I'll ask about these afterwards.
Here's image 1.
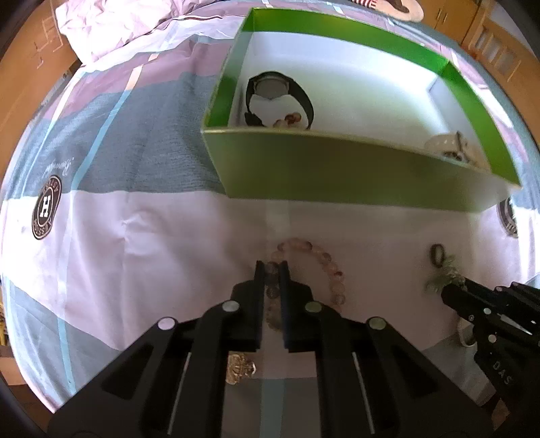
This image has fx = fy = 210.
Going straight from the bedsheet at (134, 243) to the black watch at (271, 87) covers 16.9 centimetres.
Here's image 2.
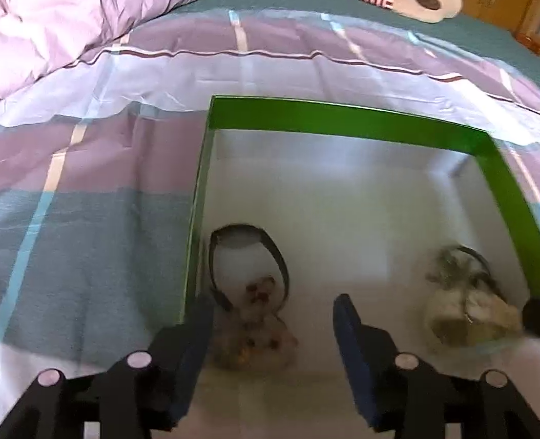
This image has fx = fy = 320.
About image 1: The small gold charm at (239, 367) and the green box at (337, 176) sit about 12.8 centimetres from each other.
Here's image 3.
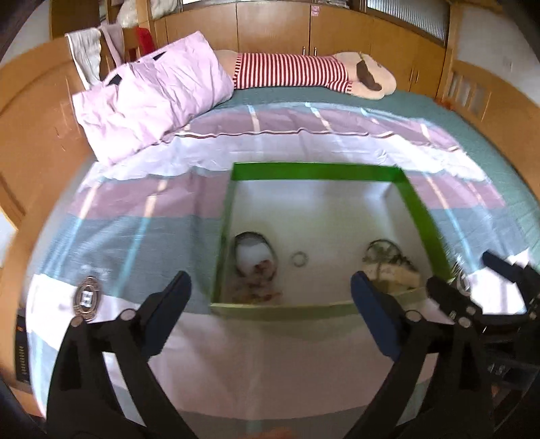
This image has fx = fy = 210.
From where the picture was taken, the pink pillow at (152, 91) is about 41.7 centimetres away.
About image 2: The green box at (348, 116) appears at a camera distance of 24.8 centimetres.
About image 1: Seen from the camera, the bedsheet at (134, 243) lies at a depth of 12.9 centimetres.
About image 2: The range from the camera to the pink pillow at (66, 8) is 33.2 centimetres.
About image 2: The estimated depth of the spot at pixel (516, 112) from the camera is 45.0 centimetres.
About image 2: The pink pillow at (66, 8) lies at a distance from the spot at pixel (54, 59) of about 8.6 centimetres.
